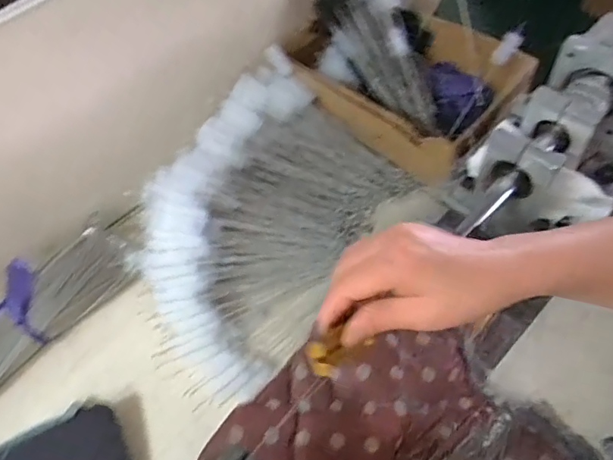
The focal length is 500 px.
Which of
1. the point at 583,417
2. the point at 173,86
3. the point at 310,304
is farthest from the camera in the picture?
the point at 173,86

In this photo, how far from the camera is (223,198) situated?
549 mm

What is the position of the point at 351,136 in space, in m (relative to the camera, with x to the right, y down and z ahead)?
(0.056, -0.119, 0.636)

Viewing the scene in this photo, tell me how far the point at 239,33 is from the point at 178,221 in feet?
0.87

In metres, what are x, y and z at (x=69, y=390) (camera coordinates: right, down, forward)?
(-0.243, 0.164, 0.509)

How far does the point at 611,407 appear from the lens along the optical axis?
0.46 meters

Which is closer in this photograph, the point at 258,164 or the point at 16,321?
the point at 16,321

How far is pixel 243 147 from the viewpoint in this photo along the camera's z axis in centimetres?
59.3

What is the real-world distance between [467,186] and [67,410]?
45.7cm

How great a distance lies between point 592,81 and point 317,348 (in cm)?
38.7

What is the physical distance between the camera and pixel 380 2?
2.164ft

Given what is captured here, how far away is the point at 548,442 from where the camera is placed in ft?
1.45

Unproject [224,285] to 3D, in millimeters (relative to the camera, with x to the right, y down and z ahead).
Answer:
(-86, 58, 522)

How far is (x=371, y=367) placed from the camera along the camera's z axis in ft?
1.42

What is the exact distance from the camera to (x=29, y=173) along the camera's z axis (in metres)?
0.55

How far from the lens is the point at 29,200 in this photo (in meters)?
0.56

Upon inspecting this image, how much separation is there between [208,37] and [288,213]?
0.771 feet

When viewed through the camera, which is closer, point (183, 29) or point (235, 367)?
point (235, 367)

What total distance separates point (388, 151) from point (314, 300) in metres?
0.21

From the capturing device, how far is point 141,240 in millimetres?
536

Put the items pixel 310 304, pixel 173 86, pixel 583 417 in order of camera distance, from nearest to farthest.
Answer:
1. pixel 583 417
2. pixel 310 304
3. pixel 173 86

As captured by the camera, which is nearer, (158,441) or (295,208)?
(158,441)

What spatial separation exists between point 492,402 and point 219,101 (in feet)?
1.53
